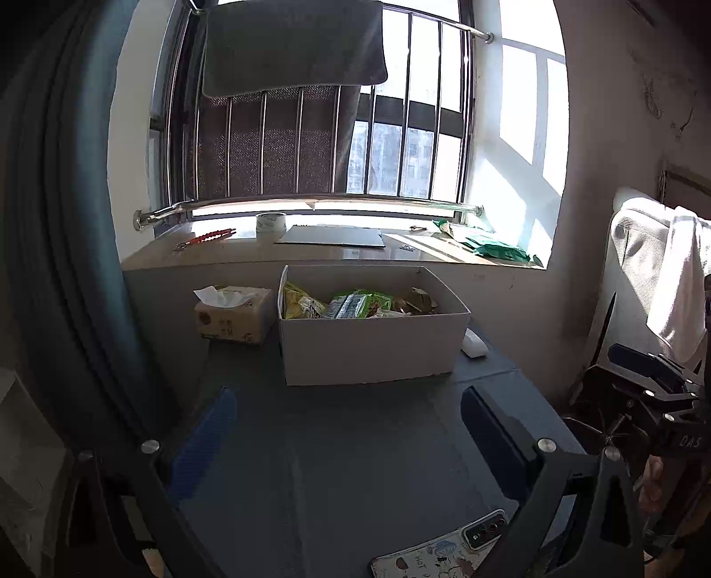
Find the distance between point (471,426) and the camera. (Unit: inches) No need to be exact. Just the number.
4

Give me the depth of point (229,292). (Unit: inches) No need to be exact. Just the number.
19

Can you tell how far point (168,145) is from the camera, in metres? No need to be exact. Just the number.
0.69

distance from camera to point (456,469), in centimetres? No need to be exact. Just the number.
28

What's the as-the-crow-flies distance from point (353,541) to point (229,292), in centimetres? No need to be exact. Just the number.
46

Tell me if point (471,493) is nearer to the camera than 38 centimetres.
Yes

